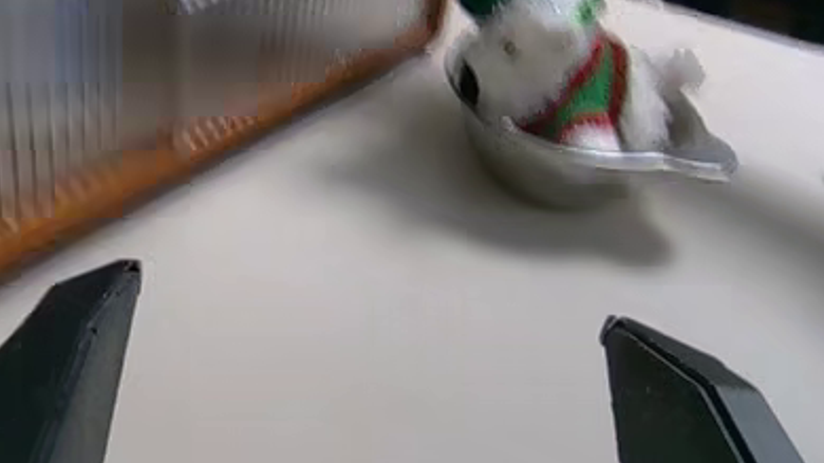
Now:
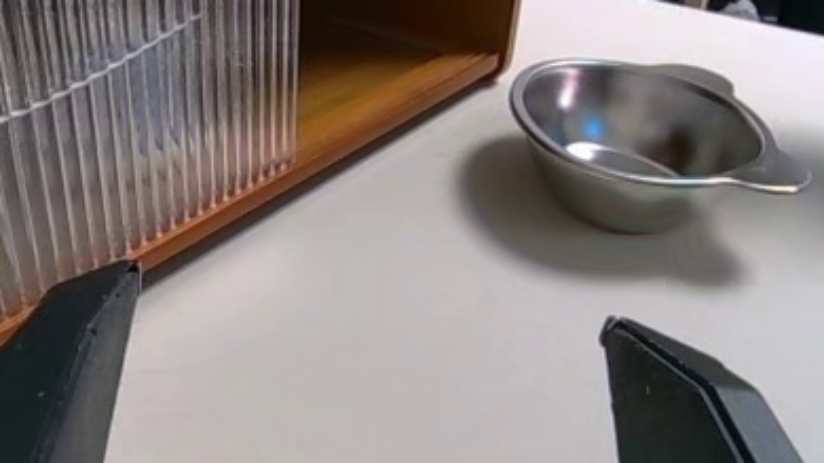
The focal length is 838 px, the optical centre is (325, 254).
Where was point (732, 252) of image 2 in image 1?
[662, 232]
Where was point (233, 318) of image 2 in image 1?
[160, 285]
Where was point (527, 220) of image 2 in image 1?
[461, 194]
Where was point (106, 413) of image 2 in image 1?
on the gripper
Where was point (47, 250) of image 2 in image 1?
out of view
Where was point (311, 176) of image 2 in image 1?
[241, 141]
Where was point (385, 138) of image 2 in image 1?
[317, 105]
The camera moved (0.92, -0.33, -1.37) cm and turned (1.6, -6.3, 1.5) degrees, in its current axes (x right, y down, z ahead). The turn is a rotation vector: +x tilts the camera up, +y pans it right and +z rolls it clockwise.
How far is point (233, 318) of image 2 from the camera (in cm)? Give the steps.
Match in image 1: (160, 285)
Lens distortion: small
With the camera's turn undone = (160, 285) rotated by (-1.6, 6.3, -1.5) degrees = (255, 311)
Shift in x = 255 − 233 = 22 px
Pixels from centre = 255 − 325 = -70 px
Depth = (focal length × move right − pixels from centre × move ahead) ÷ shift = (838 × 0.92 − (-70) × (-1.37)) ÷ 22 = (770.96 − 95.9) ÷ 22 = 675.06 ÷ 22 = 30.7 cm
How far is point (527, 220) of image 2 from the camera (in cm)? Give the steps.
Match in image 1: (461, 194)
Lens distortion: small
With the camera's turn undone = (461, 194) rotated by (-1.6, 6.3, -1.5) degrees = (556, 211)
Shift in x = 556 − 527 = 29 px
Pixels from centre = 556 − 325 = 231 px
Depth = (focal length × move right − pixels from centre × move ahead) ÷ shift = (838 × 0.92 − 231 × (-1.37)) ÷ 29 = (770.96 − (-316.47)) ÷ 29 = 1087.43 ÷ 29 = 37.5 cm
